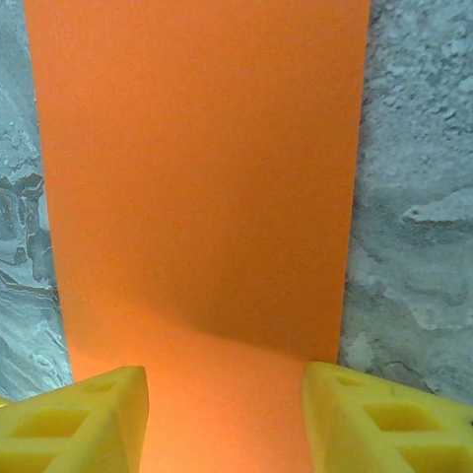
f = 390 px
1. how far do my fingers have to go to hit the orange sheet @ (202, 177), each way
0.6 cm to the left, 4.5 cm up and 2.2 cm forward, relative to the hand.
